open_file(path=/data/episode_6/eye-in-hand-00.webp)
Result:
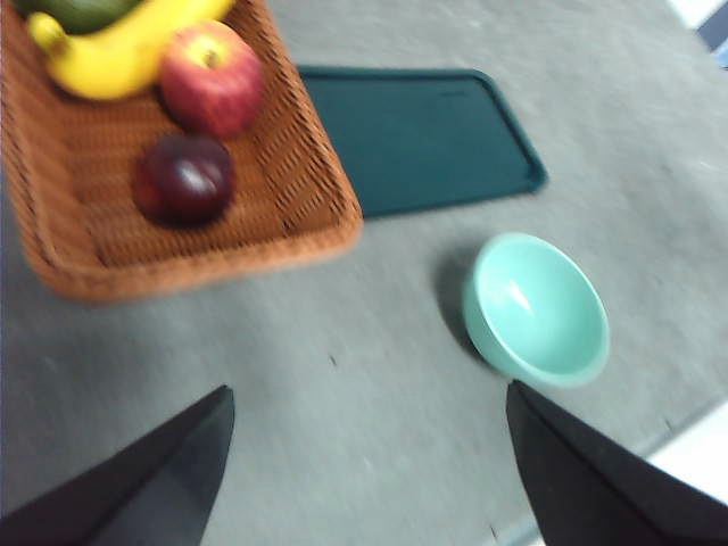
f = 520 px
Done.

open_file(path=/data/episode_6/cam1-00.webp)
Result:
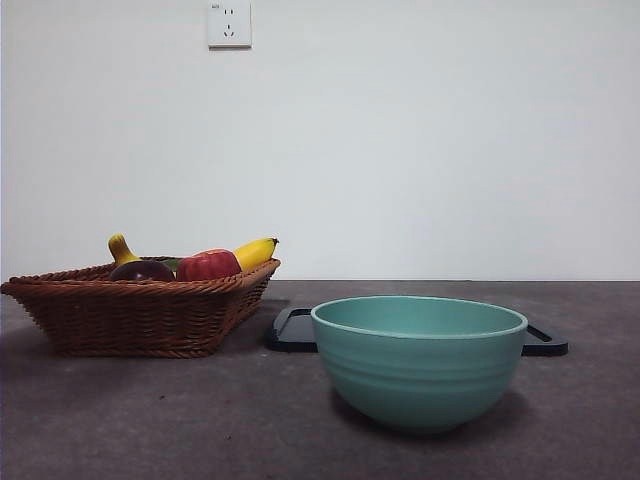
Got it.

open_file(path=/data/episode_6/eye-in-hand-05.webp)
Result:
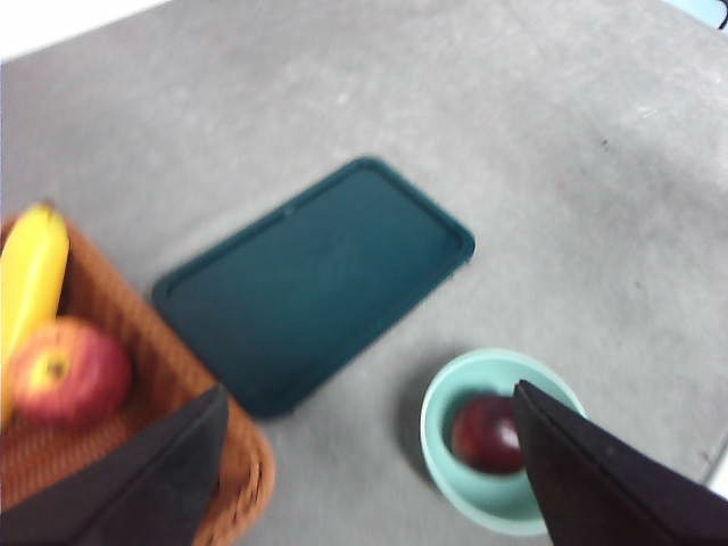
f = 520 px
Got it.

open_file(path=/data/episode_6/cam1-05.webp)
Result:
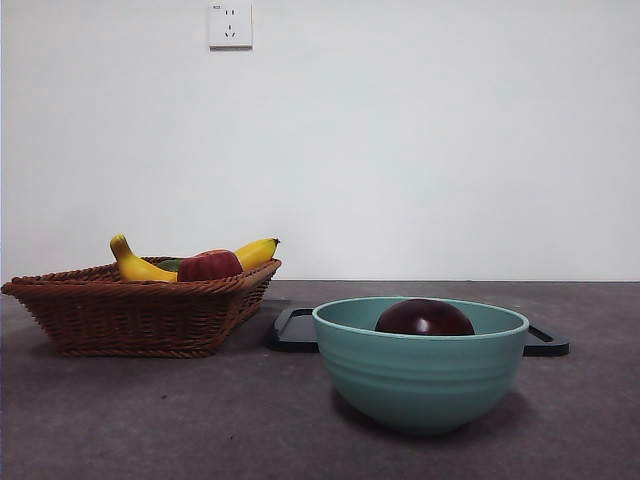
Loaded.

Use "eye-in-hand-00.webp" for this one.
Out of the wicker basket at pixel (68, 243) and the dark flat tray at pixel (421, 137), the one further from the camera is the dark flat tray.
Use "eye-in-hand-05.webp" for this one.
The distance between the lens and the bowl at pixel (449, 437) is 39.6cm.
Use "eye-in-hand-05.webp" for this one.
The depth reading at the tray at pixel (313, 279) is 46.0cm.
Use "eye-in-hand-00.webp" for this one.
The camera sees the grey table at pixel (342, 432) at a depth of 34.6cm.
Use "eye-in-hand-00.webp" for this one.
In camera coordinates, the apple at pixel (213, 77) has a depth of 34.4cm.
